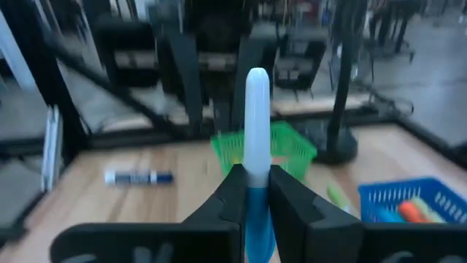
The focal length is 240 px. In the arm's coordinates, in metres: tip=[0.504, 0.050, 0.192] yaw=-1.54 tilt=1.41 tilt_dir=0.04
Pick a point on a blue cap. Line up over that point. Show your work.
Blue cap: pixel (255, 189)
Spot straight below the gripper: (256, 172)
Gap right in the image ≈ -0.002 m
Gap up in the image ≈ -0.016 m
Image right, in the arm's axes = (cos(yaw), sin(yaw)) = (cos(-1.54), sin(-1.54)) = (0.031, -1.000)
Image up, in the arm's axes = (-sin(yaw), cos(yaw)) = (1.000, 0.031)
Move = gap right · image right + gap up · image up = -0.002 · (0.031, -1.000) + (-0.016) · (1.000, 0.031) = (-0.016, 0.002) m
Target = tip + move = (0.504, 0.050) + (-0.016, 0.002) = (0.488, 0.052) m
Distance to move = √((-0.016)² + 0.002²) = 0.016 m
Lined up to begin with (within 0.02 m)? 0.016 < 0.02, so yes
